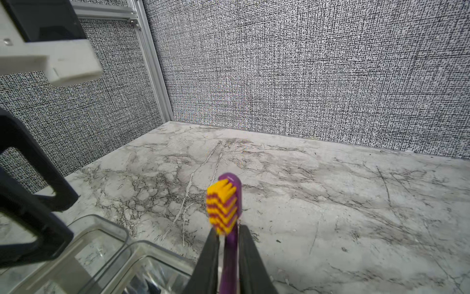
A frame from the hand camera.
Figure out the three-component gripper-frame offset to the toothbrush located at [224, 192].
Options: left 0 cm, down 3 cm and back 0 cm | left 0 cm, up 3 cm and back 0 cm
left 0 cm, up 3 cm and back 0 cm
